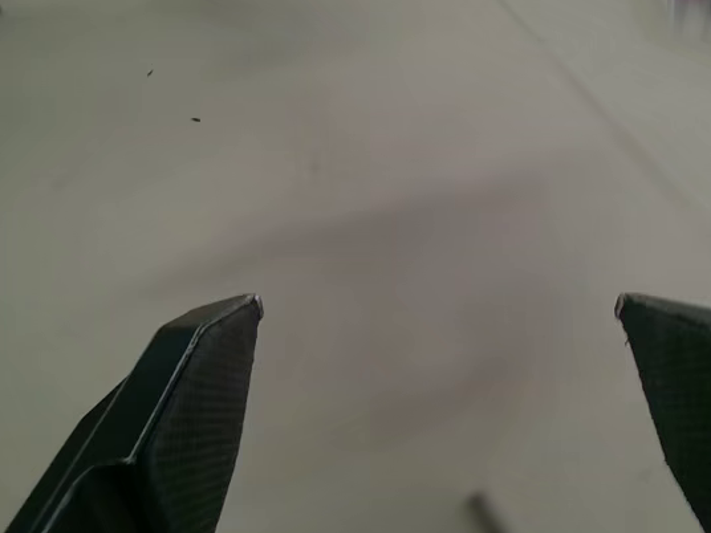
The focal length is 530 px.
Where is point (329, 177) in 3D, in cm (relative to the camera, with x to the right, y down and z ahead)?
(-1.0, -3.7, 21.7)

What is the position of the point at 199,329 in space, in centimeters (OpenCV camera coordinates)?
(-2.2, 0.9, 7.6)

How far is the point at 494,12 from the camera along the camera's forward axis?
0.315 metres

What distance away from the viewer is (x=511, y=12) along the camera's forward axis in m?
0.319

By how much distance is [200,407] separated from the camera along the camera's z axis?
2.80 inches

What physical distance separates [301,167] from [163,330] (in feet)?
0.490

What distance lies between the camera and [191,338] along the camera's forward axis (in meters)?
0.073

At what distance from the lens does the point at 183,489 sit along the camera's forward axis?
0.215ft

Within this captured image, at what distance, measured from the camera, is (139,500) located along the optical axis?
0.195 feet

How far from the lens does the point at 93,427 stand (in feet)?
0.203

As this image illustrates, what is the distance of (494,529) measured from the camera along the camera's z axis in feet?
0.451

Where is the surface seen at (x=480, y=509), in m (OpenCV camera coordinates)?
(0.034, 0.066, 0.139)

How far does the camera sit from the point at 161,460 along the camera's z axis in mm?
61

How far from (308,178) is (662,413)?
0.519 ft
